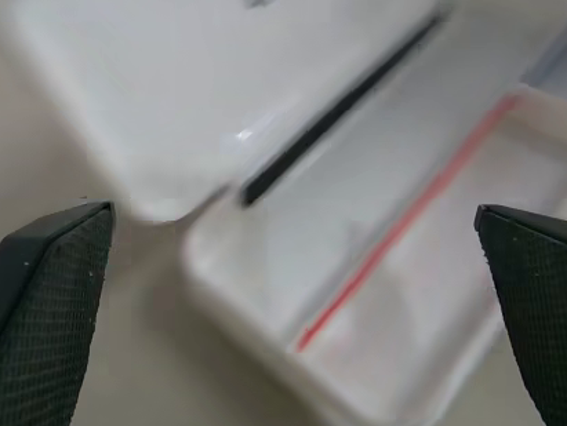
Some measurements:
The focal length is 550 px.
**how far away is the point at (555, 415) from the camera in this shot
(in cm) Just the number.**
8.1

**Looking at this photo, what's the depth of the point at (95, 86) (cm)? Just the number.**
14.6

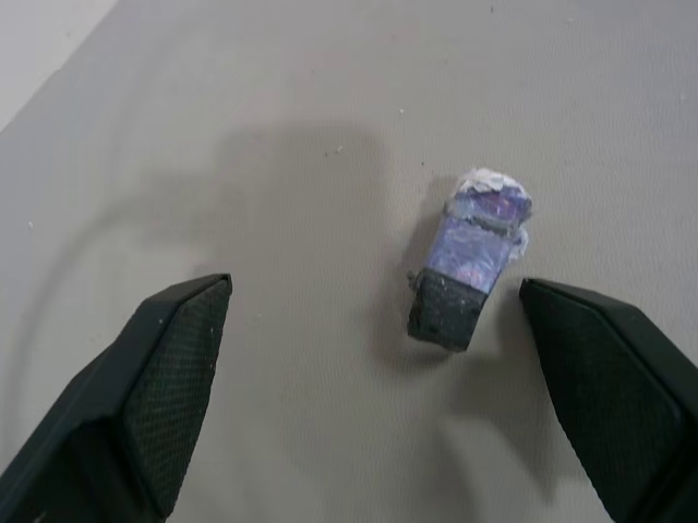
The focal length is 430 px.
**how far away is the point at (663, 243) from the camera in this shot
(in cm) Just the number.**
9.5

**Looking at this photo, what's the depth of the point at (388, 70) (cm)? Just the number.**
12.9

